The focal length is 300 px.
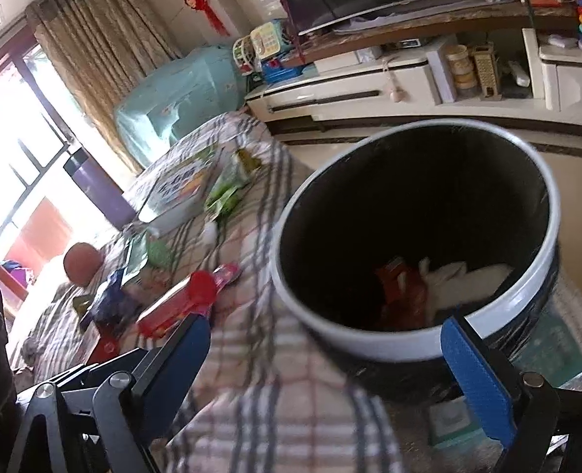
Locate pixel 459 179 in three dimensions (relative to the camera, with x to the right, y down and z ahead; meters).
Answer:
(0.150, -0.051, 0.238)

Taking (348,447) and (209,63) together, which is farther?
(209,63)

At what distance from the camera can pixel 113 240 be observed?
22.11 inches

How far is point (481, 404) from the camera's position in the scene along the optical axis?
0.066 m

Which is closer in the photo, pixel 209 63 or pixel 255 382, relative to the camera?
pixel 255 382

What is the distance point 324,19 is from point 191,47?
1.507 m

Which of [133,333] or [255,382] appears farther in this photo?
[133,333]

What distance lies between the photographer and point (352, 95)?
3.858ft

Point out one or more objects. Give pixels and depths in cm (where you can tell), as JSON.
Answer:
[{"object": "bin", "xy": [395, 342], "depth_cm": 12.8}, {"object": "red wrapper", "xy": [398, 293]}]

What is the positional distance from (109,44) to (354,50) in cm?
207.8

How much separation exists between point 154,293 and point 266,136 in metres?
0.361

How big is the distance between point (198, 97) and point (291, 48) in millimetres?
625

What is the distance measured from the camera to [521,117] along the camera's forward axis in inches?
28.99

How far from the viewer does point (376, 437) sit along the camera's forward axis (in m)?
0.137

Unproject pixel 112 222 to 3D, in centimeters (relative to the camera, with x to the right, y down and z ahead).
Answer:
(-38.2, -2.7, 56.3)

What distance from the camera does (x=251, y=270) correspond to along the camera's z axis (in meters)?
0.257

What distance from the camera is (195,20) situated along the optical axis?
168.1 centimetres

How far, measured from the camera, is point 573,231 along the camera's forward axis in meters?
0.493
